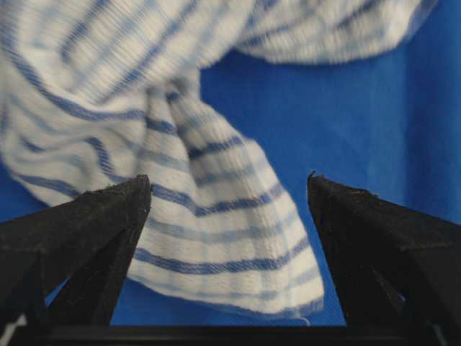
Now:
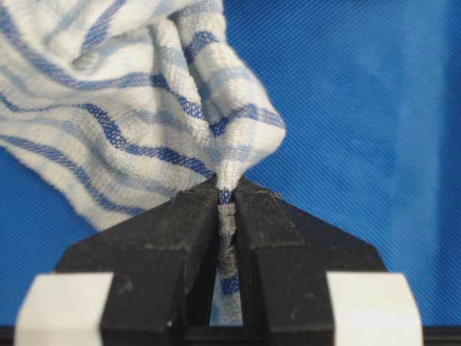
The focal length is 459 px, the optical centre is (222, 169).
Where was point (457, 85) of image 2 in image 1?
[416, 148]
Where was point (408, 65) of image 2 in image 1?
[374, 132]
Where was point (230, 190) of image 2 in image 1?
moved
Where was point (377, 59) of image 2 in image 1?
[347, 127]
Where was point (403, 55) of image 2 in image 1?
[369, 124]
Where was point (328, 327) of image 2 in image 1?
on the gripper
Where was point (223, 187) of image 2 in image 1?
moved
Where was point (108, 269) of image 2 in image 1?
on the gripper
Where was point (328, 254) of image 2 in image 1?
on the gripper
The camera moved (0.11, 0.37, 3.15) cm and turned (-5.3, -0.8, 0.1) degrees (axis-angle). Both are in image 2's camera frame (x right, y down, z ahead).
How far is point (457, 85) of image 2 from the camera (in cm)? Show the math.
Same point in image 1: (416, 148)
Lens distortion: small
Without the rotation = (416, 148) rotated by (5.3, 0.8, -0.1) degrees = (425, 105)
Shift in x = 425 - 457 = -32 px
Pixels from centre = 425 - 222 = 203 px
Depth = (focal length × move right - pixels from centre × move ahead) / shift = (459 × 0.11 - 203 × 3.15) / (-32) = (50.49 - 639.45) / (-32) = -588.96 / (-32) = 18.4 cm
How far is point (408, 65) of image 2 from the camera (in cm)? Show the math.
Same point in image 1: (374, 132)
Lens distortion: small
Without the rotation = (374, 132) rotated by (5.3, 0.8, -0.1) degrees = (383, 88)
Shift in x = 383 - 408 = -25 px
Pixels from centre = 383 - 222 = 161 px
Depth = (focal length × move right - pixels from centre × move ahead) / shift = (459 × 0.11 - 161 × 3.15) / (-25) = (50.49 - 507.15) / (-25) = -456.66 / (-25) = 18.3 cm
